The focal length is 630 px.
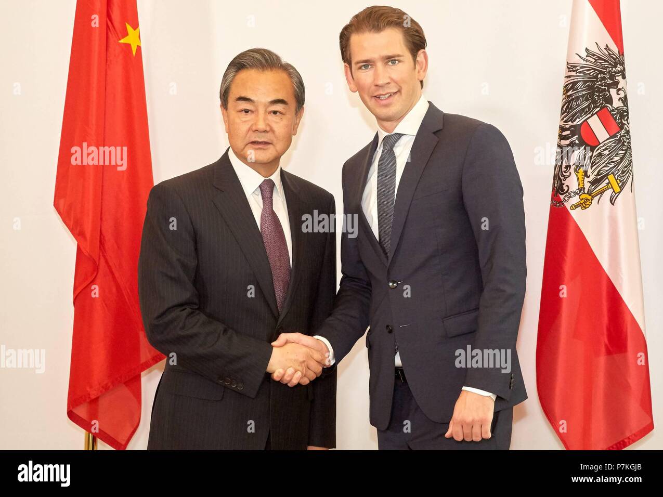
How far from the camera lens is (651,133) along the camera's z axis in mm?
3671

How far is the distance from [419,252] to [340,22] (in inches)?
81.1

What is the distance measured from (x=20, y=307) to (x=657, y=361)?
3847 mm

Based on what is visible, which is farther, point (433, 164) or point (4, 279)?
point (4, 279)

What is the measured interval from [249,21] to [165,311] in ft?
7.12

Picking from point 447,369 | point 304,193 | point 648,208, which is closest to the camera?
point 447,369

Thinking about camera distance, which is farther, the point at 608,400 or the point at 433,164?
the point at 608,400

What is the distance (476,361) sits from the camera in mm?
2150

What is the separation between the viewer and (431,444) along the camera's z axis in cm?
235

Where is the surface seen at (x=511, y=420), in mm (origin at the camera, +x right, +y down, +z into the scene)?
(683, 652, 2375)

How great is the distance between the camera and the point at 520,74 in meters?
3.76

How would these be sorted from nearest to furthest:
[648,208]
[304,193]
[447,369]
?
[447,369]
[304,193]
[648,208]

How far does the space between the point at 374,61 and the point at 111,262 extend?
1.78 metres

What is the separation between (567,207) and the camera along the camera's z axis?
3.34 m

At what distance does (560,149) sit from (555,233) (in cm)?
45

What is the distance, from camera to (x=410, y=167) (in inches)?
94.7

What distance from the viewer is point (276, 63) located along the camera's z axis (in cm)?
267

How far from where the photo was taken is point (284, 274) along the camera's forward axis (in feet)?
8.46

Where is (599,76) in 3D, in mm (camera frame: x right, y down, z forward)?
(1399, -896, 3274)

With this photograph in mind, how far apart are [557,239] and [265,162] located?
169 centimetres

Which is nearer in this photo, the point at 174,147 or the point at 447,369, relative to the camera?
the point at 447,369

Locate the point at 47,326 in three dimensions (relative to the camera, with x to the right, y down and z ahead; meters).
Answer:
(-1.73, 0.48, 3.83)

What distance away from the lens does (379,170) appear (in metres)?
2.55
